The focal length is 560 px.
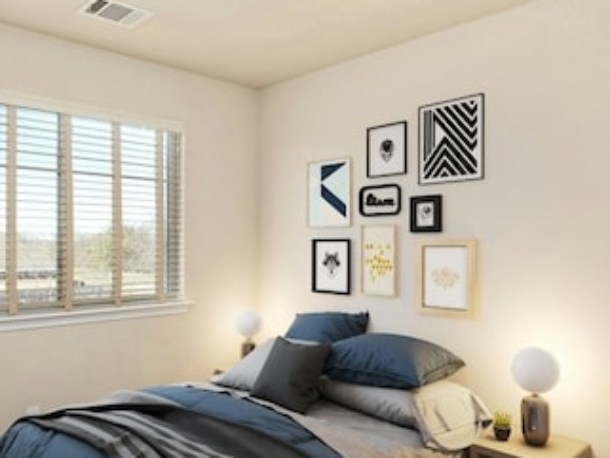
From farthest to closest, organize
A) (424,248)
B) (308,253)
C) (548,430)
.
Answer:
(308,253)
(424,248)
(548,430)

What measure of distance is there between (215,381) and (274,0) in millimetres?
2102

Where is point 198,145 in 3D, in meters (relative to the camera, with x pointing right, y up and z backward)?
(-0.78, 0.60, -4.15)

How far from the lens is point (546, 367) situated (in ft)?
8.61

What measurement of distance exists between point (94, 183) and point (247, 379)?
5.29 ft

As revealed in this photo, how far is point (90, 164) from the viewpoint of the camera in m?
3.58

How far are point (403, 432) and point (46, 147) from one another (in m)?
2.62

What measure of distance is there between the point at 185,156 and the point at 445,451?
263 centimetres

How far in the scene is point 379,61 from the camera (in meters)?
3.69

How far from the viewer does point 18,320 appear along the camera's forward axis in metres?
3.21

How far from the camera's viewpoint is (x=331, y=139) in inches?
155

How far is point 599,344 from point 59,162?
3.16 metres

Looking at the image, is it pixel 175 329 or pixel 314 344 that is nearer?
pixel 314 344

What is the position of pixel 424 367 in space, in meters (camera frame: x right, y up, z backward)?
(0.62, -0.73, -2.89)

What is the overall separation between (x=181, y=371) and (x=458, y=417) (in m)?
2.03

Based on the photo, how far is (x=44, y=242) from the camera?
11.1ft

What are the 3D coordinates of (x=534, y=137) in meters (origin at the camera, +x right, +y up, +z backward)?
(1.17, 0.46, -2.94)

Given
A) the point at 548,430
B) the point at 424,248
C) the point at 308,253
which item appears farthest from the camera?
the point at 308,253

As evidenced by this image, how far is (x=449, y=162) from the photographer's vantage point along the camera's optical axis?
327cm

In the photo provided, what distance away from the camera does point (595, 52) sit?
276cm

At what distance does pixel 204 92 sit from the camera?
420 cm

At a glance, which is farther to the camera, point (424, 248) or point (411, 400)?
point (424, 248)
